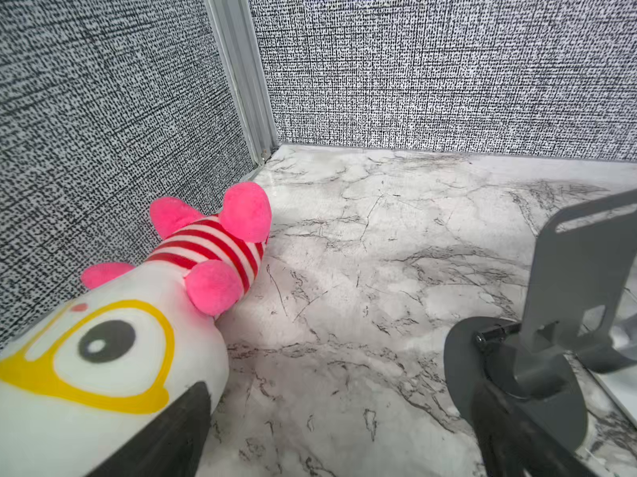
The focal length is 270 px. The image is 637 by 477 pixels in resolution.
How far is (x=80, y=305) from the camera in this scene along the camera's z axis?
151 millimetres

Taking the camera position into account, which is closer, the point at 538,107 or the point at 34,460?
the point at 34,460

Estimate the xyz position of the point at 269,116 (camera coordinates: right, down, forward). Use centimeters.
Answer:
(-8.2, -19.7, 47.5)

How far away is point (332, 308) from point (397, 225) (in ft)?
0.382

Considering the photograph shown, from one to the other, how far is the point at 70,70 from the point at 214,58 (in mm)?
194

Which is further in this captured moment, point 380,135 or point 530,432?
point 380,135

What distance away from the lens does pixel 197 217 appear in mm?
245

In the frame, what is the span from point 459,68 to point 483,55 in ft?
0.099

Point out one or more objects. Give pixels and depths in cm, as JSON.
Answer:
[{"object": "grey stand", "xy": [582, 264], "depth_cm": 10.3}]

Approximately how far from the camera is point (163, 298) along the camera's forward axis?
0.157 m

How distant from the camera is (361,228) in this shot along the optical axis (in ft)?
0.944

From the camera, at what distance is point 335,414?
169 millimetres

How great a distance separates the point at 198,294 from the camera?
16.4 cm

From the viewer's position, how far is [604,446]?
13.6 cm

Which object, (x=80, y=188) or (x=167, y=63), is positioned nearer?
(x=80, y=188)

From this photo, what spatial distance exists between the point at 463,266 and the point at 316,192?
190 mm

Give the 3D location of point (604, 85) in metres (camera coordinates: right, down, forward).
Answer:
(0.362, -0.182, 0.313)

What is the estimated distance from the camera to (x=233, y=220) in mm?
205
